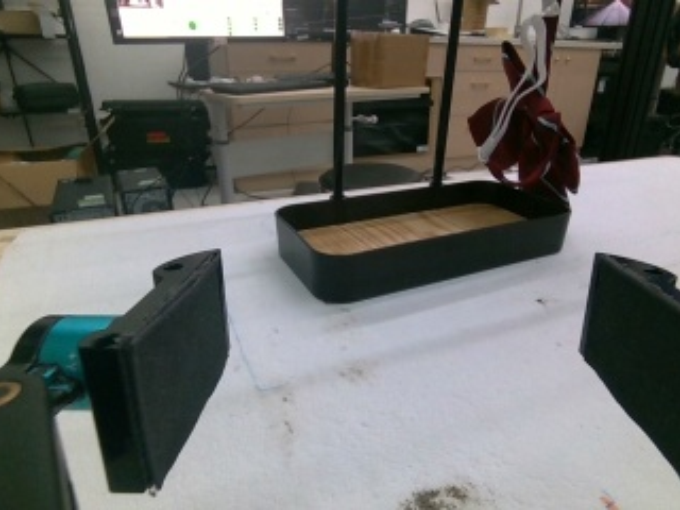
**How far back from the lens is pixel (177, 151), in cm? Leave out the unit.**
260.1

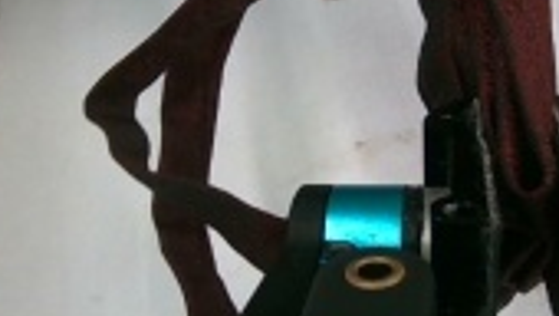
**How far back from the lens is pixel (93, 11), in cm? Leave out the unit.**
34.2

